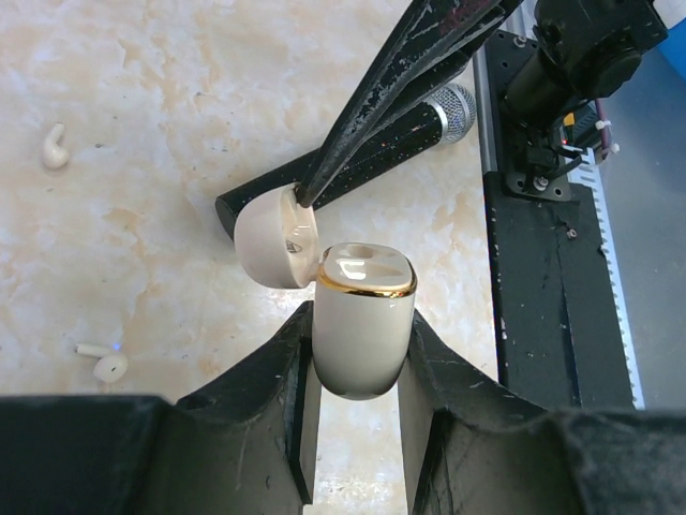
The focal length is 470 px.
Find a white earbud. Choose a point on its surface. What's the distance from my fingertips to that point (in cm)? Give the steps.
Where the fingertips would meet: at (358, 317), depth ≈ 14.9 cm
White earbud: at (55, 155), depth ≈ 29.8 cm
Ahead = object depth - fingertip depth = 29.8 - 14.9 = 14.9 cm
Right of the fingertips ≈ -19.7 cm
Down from the fingertips ≈ -8.6 cm
Distance = √(ahead² + right² + down²) = √(14.9² + (-19.7)² + (-8.6)²) = 26.2 cm
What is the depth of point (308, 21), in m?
0.42
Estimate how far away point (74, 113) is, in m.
0.32
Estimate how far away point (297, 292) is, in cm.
32.2
